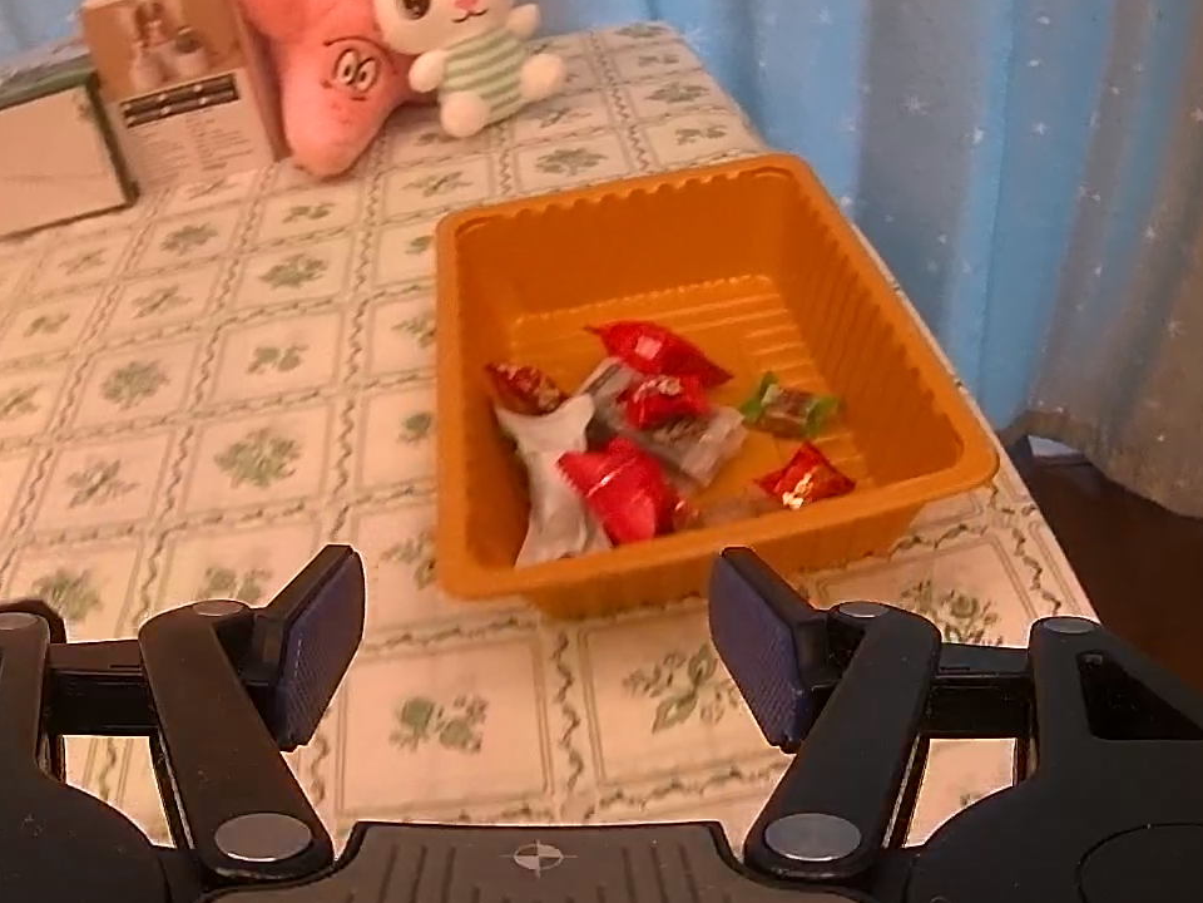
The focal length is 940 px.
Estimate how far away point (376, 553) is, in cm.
43.1
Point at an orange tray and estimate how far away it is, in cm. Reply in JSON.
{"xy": [743, 258], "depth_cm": 54.5}
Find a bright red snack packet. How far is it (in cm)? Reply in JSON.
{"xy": [639, 343], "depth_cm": 47.4}
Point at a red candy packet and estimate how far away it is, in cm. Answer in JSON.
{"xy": [618, 479], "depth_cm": 37.4}
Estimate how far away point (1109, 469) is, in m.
1.218
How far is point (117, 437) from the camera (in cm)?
52.9
